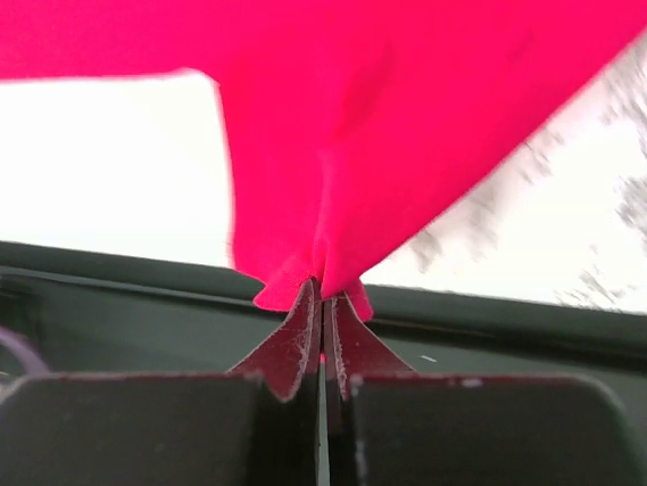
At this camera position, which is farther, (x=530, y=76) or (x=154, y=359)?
(x=154, y=359)

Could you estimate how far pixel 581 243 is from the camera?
0.649 ft

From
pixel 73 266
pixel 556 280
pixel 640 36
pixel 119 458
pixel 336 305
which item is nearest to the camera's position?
pixel 119 458

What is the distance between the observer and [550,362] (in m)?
0.212

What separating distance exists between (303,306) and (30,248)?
0.328m

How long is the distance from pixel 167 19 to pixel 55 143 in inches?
5.28

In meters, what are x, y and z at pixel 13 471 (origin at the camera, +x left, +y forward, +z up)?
(0.021, 0.031, -0.016)

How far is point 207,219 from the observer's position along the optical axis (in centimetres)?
27.8

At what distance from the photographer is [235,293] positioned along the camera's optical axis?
282mm

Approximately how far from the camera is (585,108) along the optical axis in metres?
0.187

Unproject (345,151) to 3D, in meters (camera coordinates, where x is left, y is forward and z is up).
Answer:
(-0.011, 0.223, 0.046)

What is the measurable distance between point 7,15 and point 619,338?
0.426 meters

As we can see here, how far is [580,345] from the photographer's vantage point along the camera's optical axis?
209 mm

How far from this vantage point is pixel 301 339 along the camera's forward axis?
0.316 feet

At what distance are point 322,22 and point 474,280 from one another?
149mm

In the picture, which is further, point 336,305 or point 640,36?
point 640,36

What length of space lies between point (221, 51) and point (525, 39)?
15.7 cm

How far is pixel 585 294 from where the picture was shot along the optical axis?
0.202m

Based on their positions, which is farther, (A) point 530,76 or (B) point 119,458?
(A) point 530,76

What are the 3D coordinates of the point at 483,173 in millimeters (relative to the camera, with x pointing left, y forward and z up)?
(-75, 206, 33)

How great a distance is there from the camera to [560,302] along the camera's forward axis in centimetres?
20.6

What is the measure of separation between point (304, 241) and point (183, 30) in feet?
0.464

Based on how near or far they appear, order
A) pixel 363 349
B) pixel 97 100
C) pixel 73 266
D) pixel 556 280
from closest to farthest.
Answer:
pixel 363 349 → pixel 556 280 → pixel 97 100 → pixel 73 266
